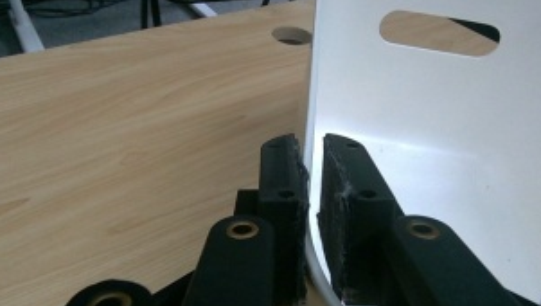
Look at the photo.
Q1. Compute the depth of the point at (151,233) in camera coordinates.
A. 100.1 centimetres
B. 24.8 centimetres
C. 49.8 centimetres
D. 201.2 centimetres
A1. B. 24.8 centimetres

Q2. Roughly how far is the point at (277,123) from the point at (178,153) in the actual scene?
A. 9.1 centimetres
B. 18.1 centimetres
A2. A. 9.1 centimetres

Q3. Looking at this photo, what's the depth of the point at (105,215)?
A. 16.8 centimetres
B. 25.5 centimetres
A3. B. 25.5 centimetres

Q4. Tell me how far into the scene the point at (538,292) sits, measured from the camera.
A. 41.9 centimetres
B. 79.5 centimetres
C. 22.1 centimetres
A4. C. 22.1 centimetres

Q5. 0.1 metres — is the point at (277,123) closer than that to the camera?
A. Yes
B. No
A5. B. No

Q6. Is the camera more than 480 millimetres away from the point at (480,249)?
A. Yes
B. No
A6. B. No

